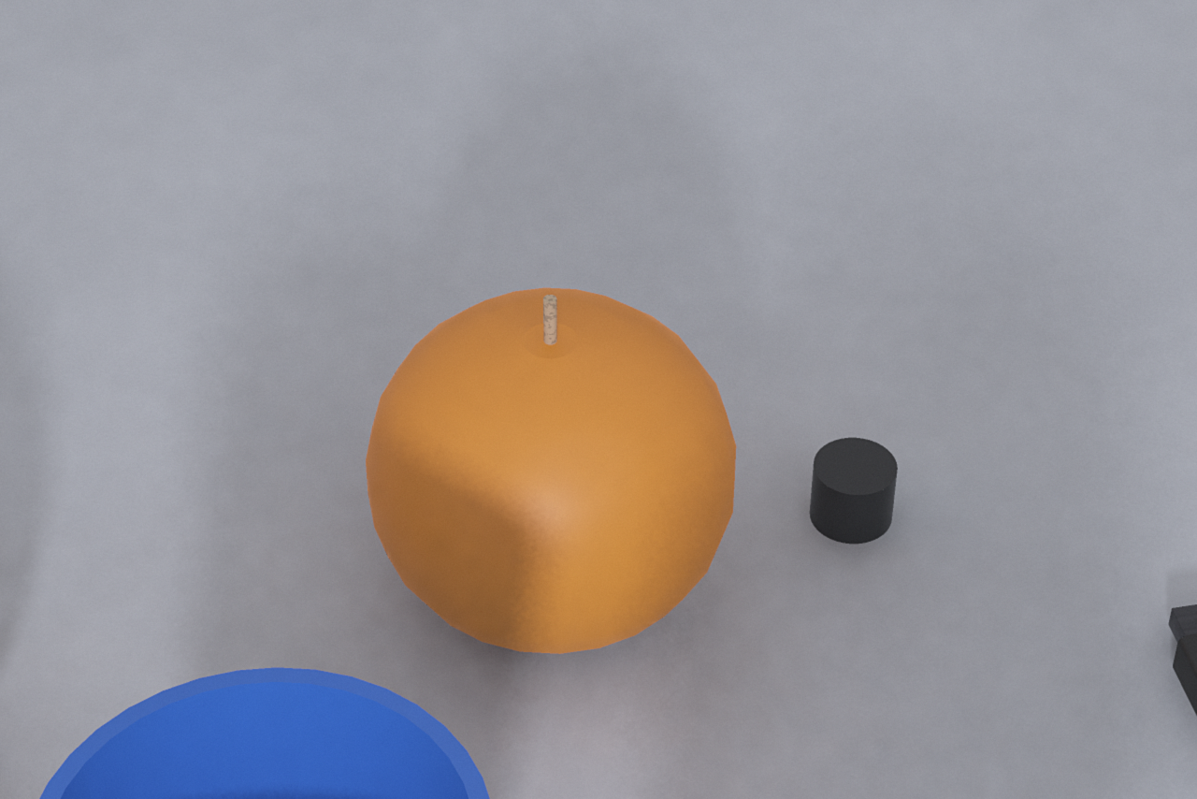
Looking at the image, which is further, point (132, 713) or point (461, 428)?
point (461, 428)

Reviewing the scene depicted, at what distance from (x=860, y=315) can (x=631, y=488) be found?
0.14 m

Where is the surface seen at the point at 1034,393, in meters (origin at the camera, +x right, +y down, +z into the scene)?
(0.097, -0.001, 0.588)

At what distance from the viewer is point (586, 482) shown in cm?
48.5

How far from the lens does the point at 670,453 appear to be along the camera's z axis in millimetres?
492

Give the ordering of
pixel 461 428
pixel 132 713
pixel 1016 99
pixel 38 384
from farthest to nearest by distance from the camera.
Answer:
pixel 1016 99, pixel 38 384, pixel 461 428, pixel 132 713

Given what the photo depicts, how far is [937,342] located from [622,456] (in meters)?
0.14

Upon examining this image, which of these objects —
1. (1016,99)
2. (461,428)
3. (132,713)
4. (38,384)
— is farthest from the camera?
(1016,99)

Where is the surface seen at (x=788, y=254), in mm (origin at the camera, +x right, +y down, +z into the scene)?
(45, -34, 625)

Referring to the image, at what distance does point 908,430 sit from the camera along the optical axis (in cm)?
57.9

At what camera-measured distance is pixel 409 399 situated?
501 millimetres

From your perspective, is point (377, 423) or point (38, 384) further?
point (38, 384)

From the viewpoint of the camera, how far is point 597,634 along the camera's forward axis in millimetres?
504

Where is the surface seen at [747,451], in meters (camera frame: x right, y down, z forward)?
(0.032, 0.011, 0.574)

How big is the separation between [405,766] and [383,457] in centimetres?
10.6

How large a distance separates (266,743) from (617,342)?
0.398ft

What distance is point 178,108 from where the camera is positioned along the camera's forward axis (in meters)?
0.67

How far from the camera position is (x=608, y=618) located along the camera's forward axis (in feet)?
1.64

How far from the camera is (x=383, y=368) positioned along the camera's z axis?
594 mm

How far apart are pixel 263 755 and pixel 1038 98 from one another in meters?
0.33

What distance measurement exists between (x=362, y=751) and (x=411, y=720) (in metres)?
0.01

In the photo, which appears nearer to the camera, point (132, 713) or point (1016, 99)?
point (132, 713)

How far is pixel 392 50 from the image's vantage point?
68.7 centimetres
